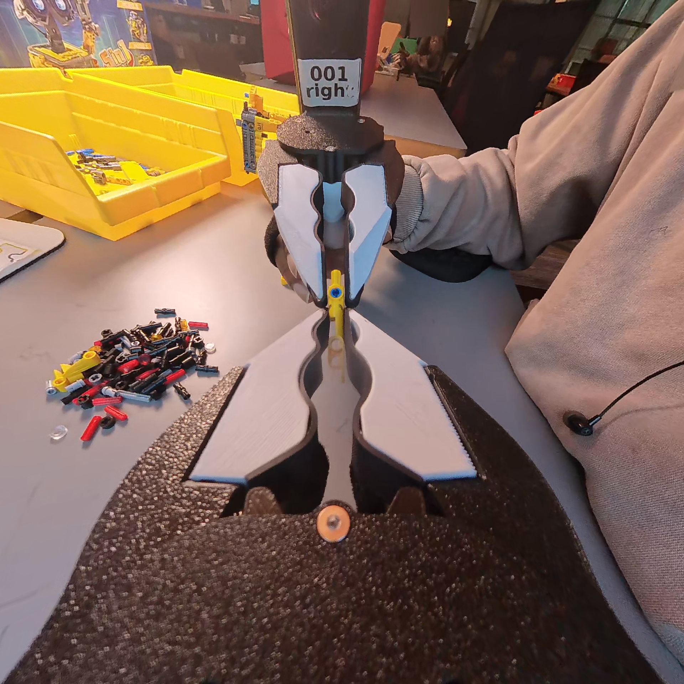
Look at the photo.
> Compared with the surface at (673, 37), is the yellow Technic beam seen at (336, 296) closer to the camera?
yes
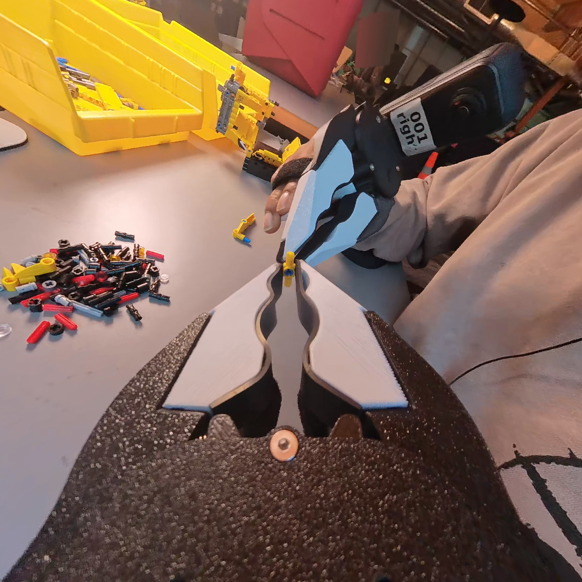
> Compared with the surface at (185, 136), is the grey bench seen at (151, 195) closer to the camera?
yes
